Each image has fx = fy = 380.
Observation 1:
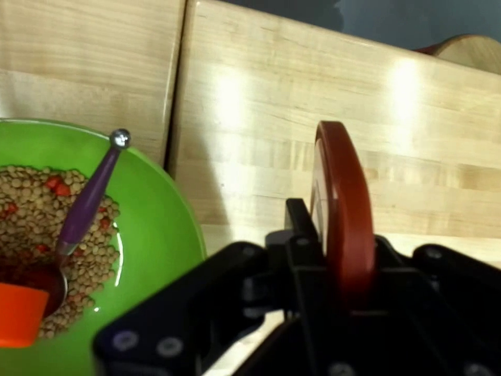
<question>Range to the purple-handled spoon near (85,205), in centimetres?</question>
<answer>21.9 centimeters.</answer>
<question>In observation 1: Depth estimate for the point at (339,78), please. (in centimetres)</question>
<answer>34.8 centimeters.</answer>
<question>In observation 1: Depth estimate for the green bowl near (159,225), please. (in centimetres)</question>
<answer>26.6 centimeters.</answer>
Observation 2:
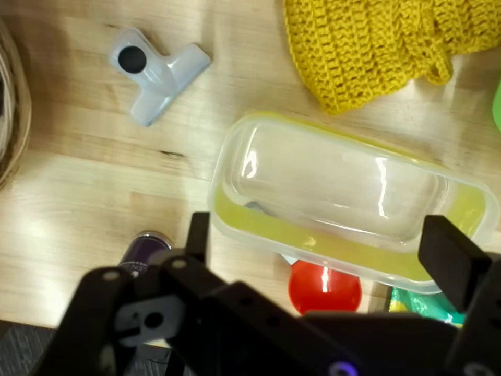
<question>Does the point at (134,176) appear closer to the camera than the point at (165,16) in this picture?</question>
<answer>No.</answer>
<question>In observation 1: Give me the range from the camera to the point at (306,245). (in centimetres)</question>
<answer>12.6 centimeters.</answer>
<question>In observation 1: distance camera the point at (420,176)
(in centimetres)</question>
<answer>39.9 centimeters.</answer>
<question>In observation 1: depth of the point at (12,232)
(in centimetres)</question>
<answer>25.9 centimeters.</answer>
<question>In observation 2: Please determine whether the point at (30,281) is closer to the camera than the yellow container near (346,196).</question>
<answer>No.</answer>
